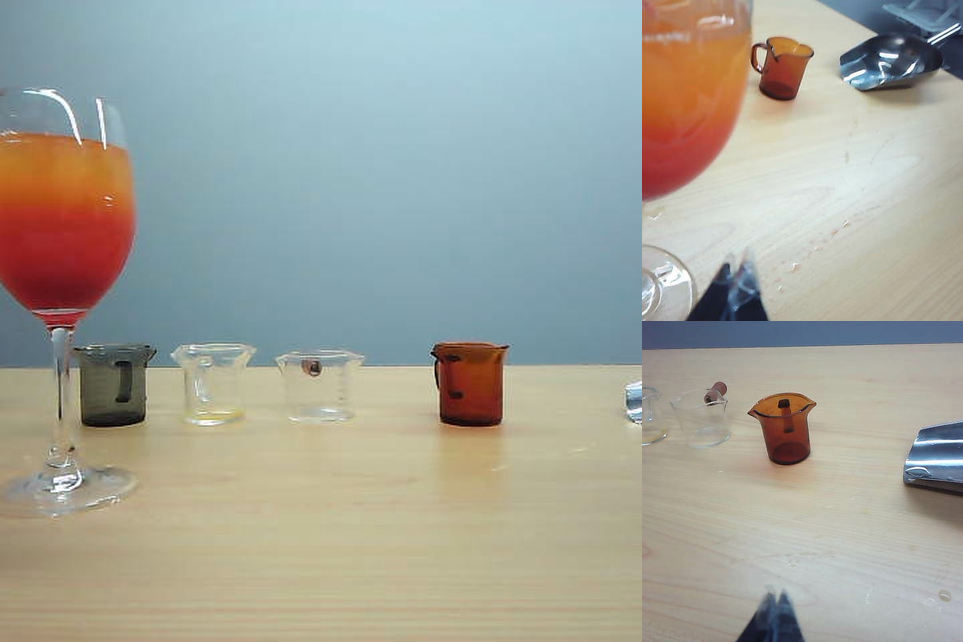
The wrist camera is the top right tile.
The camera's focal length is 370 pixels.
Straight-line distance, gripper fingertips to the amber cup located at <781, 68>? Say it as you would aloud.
fourteen inches
